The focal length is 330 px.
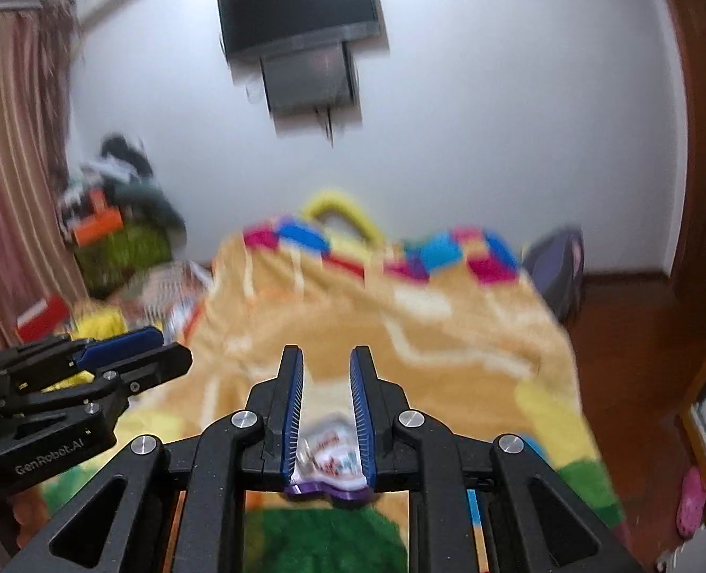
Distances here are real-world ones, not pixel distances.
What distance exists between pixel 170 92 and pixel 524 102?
1.76m

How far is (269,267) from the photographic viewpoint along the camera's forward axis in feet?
2.33

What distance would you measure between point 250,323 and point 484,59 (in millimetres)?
1396

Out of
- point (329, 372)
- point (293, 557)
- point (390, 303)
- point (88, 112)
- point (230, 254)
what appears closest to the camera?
point (293, 557)

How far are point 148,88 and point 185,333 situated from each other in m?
1.57

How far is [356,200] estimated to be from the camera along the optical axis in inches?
59.42

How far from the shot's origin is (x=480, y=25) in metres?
1.00

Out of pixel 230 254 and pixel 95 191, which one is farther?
pixel 95 191

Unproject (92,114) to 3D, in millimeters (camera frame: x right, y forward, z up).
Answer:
(-1652, 1391, 1117)

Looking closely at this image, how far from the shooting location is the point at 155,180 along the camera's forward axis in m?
1.58

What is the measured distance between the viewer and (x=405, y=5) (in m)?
1.01

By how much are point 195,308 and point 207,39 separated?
1399mm

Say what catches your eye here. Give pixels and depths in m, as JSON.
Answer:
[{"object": "wall-mounted TV", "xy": [300, 16], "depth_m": 1.036}]

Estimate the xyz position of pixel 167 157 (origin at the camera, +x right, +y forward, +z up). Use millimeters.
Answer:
(-1019, 1510, 722)

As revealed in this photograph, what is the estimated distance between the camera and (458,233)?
0.83 m

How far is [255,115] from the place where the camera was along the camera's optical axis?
1.36 meters

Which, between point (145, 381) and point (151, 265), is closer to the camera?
point (145, 381)

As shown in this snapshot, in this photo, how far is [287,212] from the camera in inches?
62.50
